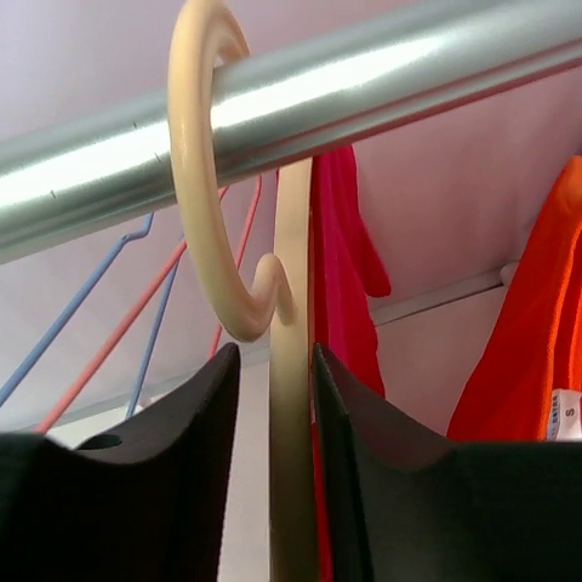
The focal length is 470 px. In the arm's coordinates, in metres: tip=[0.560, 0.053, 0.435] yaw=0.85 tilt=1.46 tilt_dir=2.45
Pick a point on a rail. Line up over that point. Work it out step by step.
Rail: pixel (372, 85)
Spot straight below the gripper: (274, 343)
Offset right in the picture ≈ 0.037 m
Offset up in the picture ≈ 0.010 m
Picture right, in the arm's axes = (cos(yaw), sin(yaw)) = (cos(0.85), sin(0.85)) = (0.660, 0.751)
Picture up, in the arm's axes = (-sin(yaw), cos(yaw)) = (-0.751, 0.660)
Move = offset right * picture right + offset up * picture up = 0.037 * (0.660, 0.751) + 0.010 * (-0.751, 0.660) = (0.017, 0.034) m
Goal = tip + move = (0.560, 0.053) + (0.017, 0.034) = (0.577, 0.087) m
Distance to move = sqrt(0.017^2 + 0.034^2) = 0.038 m
Lined up already (within 0.02 m)? 0.038 >= 0.02, so no
